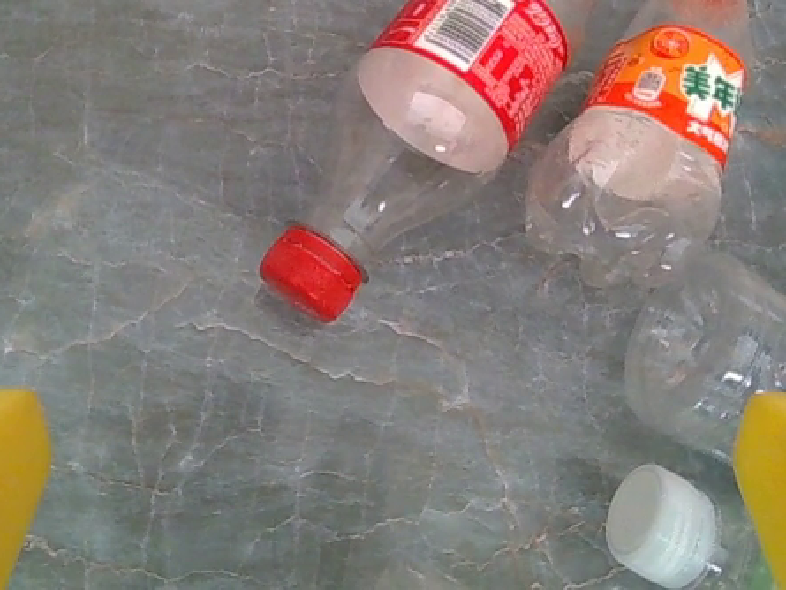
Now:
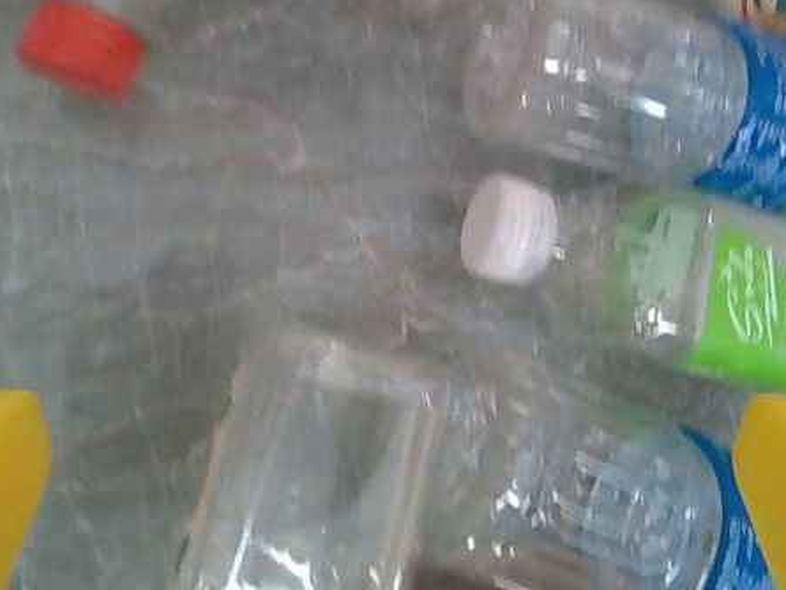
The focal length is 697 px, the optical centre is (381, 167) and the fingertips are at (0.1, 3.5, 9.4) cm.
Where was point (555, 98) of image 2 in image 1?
[732, 407]
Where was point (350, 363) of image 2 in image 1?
out of view
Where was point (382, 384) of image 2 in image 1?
out of view
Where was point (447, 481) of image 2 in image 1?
out of view
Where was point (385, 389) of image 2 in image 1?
out of view
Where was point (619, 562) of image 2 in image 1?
out of view
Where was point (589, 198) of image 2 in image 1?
[741, 507]
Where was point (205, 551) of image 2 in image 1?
out of view
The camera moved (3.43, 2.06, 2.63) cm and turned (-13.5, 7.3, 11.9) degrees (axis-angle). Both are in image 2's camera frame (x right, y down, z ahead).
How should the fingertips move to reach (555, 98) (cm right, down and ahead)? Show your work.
Same point in image 1: (732, 407)
Lens distortion: small
Corrected for the turn = (732, 407) rotated by (13.5, -7.3, -11.9) degrees = (638, 167)
Disparity in x = 638 - 555 = 83 px
Pixels from centre = 638 - 381 = 257 px
Depth = (focal length × move right - pixels from centre × move ahead) / disparity = (697 × 3.43 - 257 × 2.63) / 83 = (2390.71 - 675.91) / 83 = 1714.8 / 83 = 20.7 cm
Right of the camera = (x - centre x) × depth / focal length = (555 - 381) × 20.7 / 697 = 5.2 cm
Down from the camera = (y - centre y) × depth / focal length = (98 - 167) × 20.7 / 697 = -2.0 cm
Offset = (right, down, depth) - fingertips = (5.2, -2.0, 20.7) - (0.1, 3.5, 9.4) = (5.1, -5.5, 11.3) cm
If I closed now, would that point be between the fingertips? no
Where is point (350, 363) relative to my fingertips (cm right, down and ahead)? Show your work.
Same point in image 1: out of view, so can't triangulate
Depth by eye ≈ 17.5 cm
Right of the camera = (x - centre x) × depth / focal length = (350 - 381) × 17.5 / 697 = -0.8 cm
Down from the camera = (y - centre y) × depth / focal length = (363 - 167) × 17.5 / 697 = 4.9 cm
Offset = (right, down, depth) - fingertips = (-0.8, 4.9, 17.5) - (0.1, 3.5, 9.4) = (-0.9, 1.4, 8.1) cm
If I closed now, would that point be between the fingertips? no
